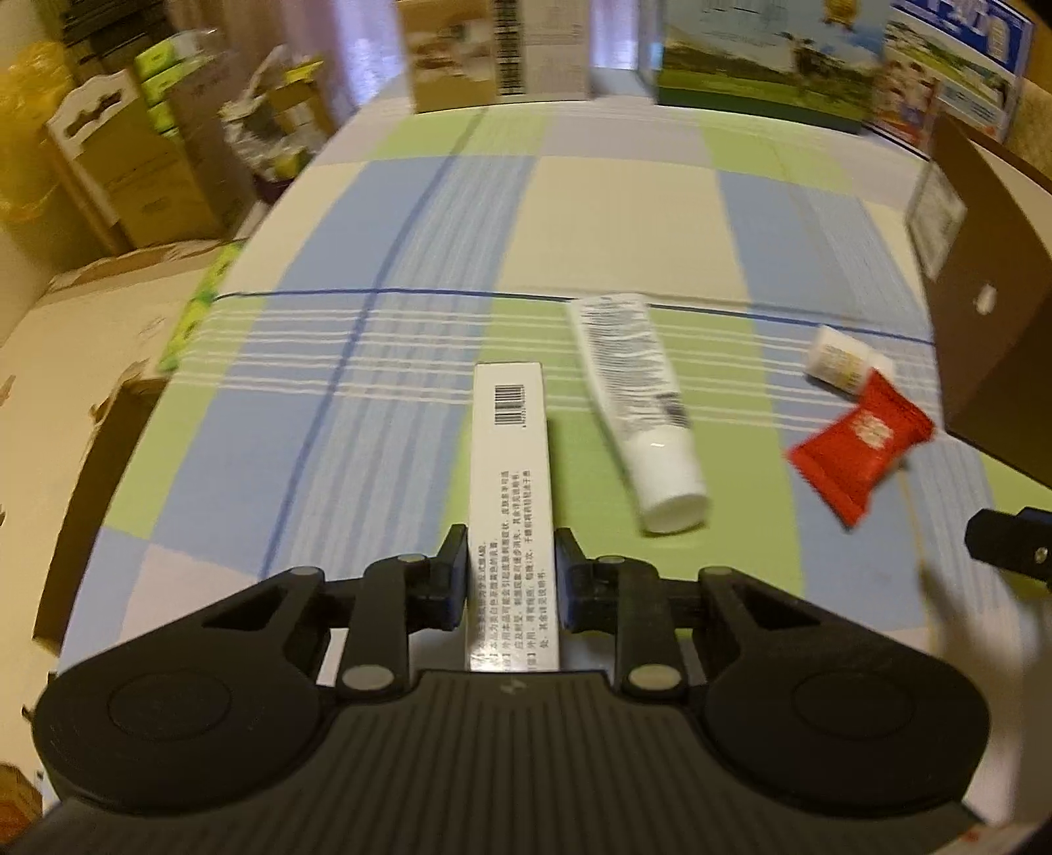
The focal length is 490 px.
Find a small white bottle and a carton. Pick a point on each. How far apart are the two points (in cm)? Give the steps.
Small white bottle: at (845, 362), depth ≈ 20.2 cm
Carton: at (511, 474), depth ≈ 14.4 cm
Gap across the image ≈ 17.1 cm
Depth gap = 20.2 - 14.4 = 5.8 cm
Distance = √(gap across the image² + depth gap²) = √(17.1² + 5.8²) = 18.1 cm
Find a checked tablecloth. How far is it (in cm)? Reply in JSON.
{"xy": [612, 218], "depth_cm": 30.5}
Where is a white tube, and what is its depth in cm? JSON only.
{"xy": [642, 408], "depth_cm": 19.6}
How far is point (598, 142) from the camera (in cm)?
37.1
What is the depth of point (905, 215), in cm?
31.5
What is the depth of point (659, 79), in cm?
40.0
